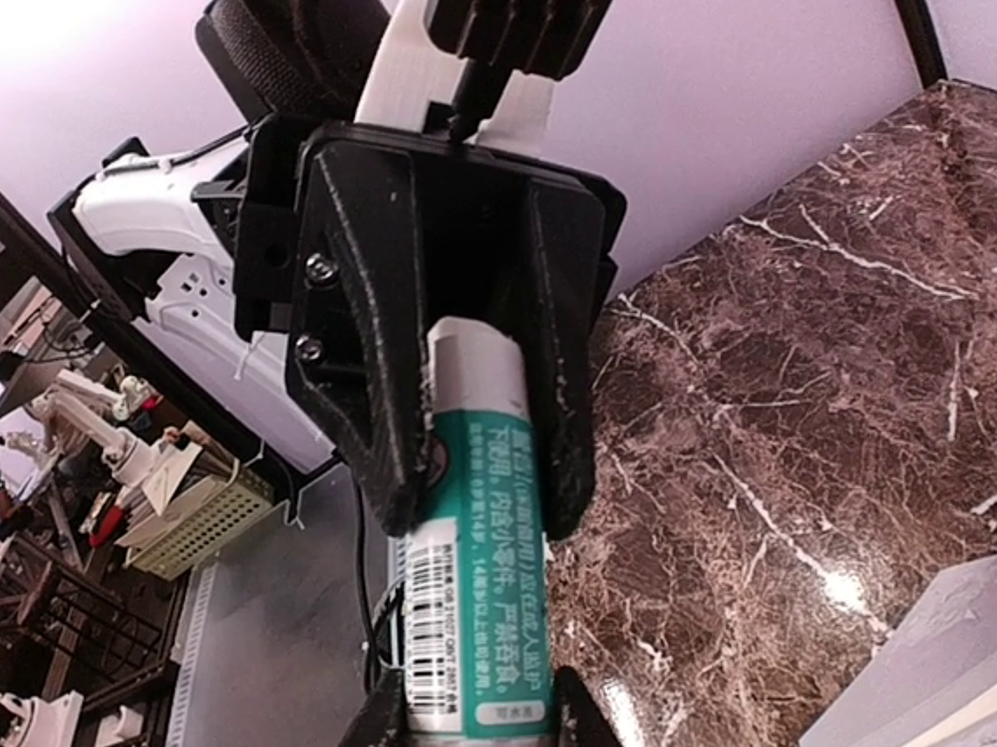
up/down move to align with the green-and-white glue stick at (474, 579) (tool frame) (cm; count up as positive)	2.6
